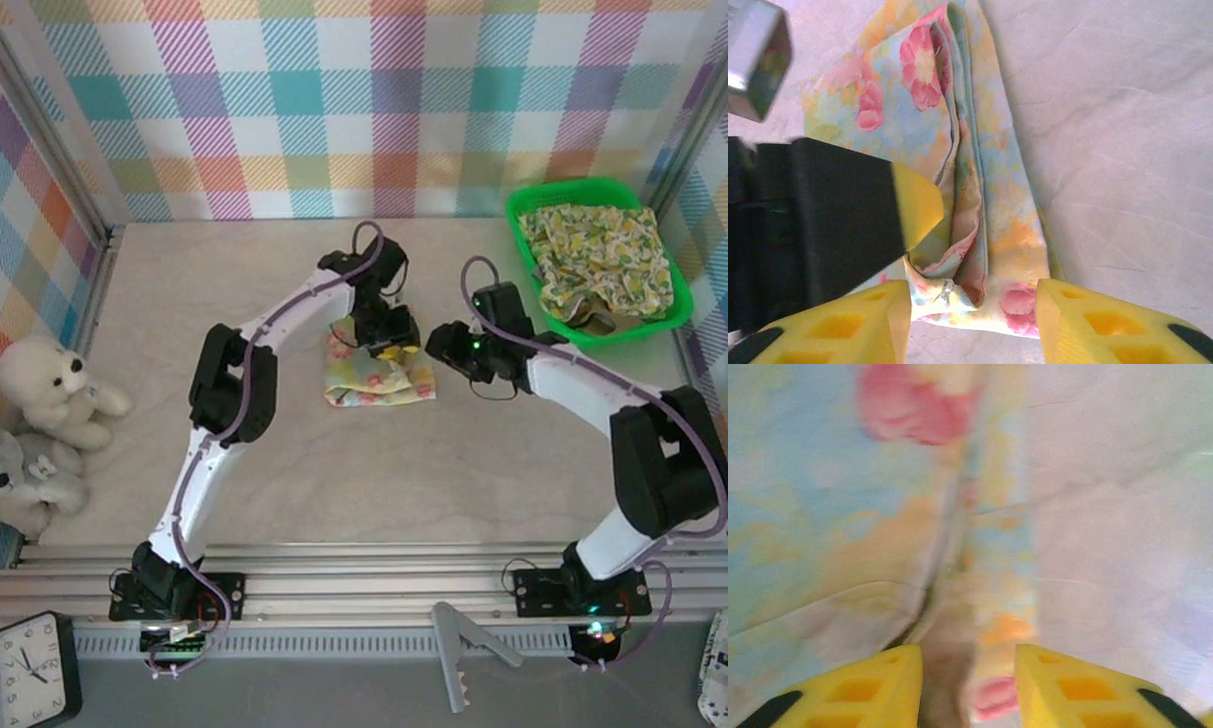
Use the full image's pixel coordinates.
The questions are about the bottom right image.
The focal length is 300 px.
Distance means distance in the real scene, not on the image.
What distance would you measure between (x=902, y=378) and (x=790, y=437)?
0.126 feet

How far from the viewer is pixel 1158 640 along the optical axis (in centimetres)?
25.9

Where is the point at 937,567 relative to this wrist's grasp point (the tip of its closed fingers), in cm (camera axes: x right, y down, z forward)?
(-1.3, -2.6, 3.3)

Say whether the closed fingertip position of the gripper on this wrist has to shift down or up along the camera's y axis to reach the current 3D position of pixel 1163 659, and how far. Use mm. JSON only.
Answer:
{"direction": "down", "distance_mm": 73}

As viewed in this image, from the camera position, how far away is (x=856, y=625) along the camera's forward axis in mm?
120

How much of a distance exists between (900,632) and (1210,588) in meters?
0.28

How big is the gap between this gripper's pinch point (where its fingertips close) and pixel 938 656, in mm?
44

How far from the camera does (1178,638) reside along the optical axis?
10.99 inches

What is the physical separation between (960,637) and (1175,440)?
0.519 feet

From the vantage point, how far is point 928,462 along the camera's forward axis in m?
0.11

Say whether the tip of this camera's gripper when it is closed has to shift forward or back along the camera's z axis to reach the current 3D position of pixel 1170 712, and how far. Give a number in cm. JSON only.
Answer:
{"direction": "back", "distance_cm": 3.8}

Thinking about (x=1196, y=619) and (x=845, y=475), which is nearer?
(x=845, y=475)

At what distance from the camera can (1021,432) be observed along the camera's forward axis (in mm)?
119

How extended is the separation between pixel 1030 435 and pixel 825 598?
10.2 cm

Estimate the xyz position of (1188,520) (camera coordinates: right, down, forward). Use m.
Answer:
(0.153, -0.018, 0.203)

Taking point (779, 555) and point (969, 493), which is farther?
point (969, 493)

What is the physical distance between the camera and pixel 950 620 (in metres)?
0.13

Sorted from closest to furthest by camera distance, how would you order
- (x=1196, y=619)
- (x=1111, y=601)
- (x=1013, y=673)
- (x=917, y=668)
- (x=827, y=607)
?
(x=917, y=668) → (x=827, y=607) → (x=1013, y=673) → (x=1111, y=601) → (x=1196, y=619)

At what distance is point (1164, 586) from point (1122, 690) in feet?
0.66

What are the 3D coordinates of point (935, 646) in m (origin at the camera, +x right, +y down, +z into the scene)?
(-0.014, 0.044, 0.131)

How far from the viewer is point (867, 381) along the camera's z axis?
89 mm

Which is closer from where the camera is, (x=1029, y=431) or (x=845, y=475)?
(x=845, y=475)

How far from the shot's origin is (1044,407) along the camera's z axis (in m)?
0.12

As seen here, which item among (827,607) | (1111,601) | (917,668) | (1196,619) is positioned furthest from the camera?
(1196,619)

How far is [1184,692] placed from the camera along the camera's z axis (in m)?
0.35

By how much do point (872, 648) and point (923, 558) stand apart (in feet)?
0.15

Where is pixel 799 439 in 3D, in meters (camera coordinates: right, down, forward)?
(-0.049, -0.032, 0.087)
